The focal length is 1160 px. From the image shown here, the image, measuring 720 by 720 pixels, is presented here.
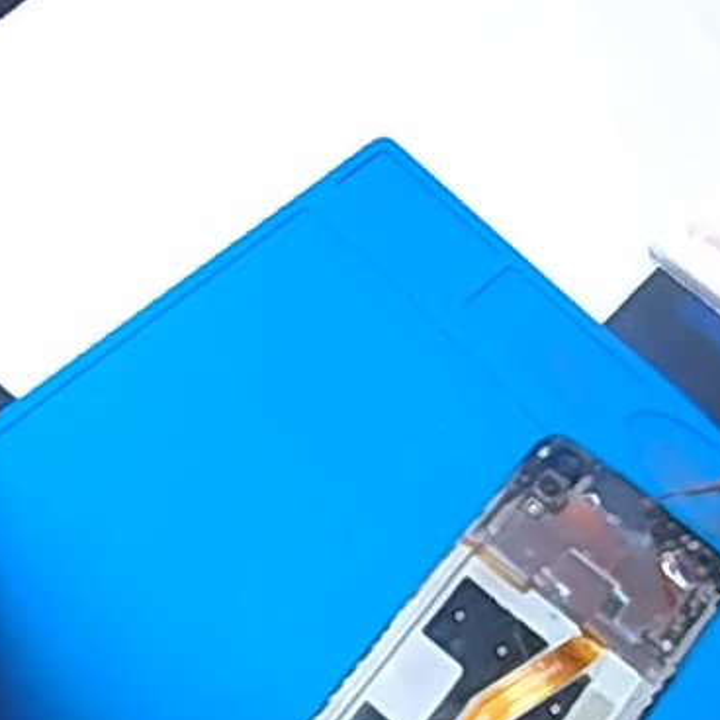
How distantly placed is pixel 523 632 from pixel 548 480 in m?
0.046

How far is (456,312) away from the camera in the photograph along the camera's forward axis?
38.8 cm

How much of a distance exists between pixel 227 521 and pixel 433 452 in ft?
0.223

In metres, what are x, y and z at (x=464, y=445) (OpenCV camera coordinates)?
(0.034, 0.027, 0.371)

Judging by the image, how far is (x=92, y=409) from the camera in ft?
1.212

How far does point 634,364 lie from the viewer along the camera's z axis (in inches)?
14.94

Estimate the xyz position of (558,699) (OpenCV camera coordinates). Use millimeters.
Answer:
(56, 96, 330)

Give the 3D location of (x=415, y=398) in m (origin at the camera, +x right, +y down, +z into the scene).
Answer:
(0.018, 0.012, 0.378)

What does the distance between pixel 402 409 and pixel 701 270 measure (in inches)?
4.48

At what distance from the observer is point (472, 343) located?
384 mm

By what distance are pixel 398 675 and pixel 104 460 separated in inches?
4.47

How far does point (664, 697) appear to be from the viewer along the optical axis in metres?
0.329

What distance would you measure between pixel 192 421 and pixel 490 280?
0.109 metres

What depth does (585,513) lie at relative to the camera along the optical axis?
348 millimetres

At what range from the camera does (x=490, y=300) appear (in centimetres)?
38.8

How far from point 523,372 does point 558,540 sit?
0.199ft

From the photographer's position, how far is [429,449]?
37.2cm

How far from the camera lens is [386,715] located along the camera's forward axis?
1.072ft
